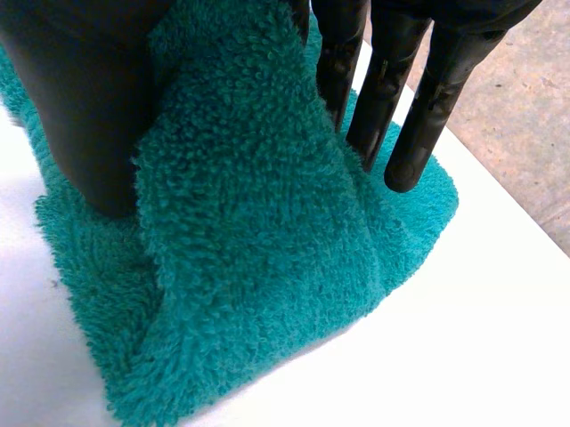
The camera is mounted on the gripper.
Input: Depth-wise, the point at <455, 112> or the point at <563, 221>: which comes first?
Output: point at <563, 221>
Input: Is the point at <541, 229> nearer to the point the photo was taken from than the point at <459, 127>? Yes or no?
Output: Yes
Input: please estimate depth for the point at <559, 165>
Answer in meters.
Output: 0.504
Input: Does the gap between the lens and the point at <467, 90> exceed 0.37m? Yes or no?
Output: Yes
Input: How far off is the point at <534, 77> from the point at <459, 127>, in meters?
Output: 0.126
